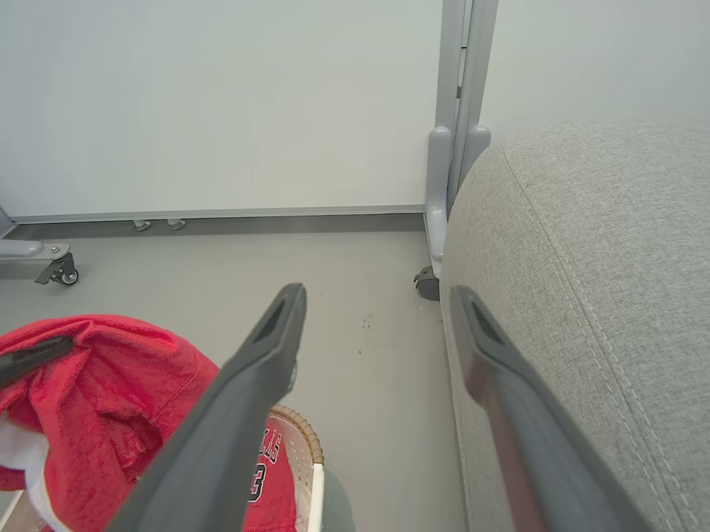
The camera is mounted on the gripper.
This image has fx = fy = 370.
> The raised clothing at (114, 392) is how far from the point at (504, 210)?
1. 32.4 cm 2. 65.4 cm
1
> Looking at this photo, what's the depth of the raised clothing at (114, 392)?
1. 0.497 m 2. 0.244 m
2
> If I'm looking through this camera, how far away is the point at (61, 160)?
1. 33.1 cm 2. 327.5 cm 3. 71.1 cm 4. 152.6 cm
3
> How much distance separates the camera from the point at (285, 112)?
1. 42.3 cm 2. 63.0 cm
2
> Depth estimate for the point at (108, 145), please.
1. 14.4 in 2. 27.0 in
2
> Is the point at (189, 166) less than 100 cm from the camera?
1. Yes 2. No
1
